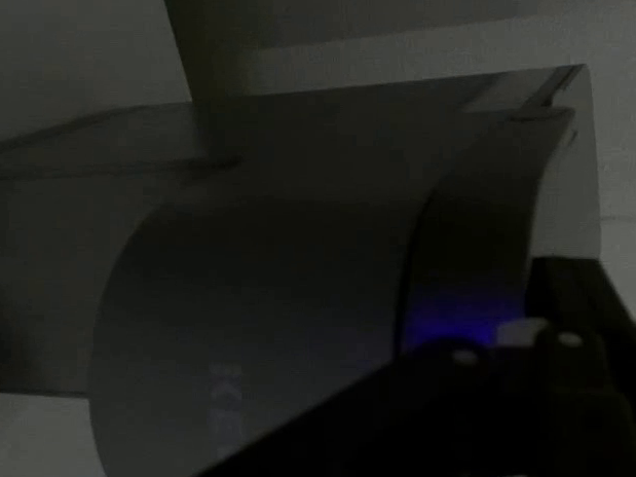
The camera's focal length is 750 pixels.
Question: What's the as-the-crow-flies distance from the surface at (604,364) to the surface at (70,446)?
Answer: 16.6 inches

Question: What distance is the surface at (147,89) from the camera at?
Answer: 21.2 inches

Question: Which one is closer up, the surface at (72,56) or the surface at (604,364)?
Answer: the surface at (604,364)

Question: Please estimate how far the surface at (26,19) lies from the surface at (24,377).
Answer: 7.8 inches

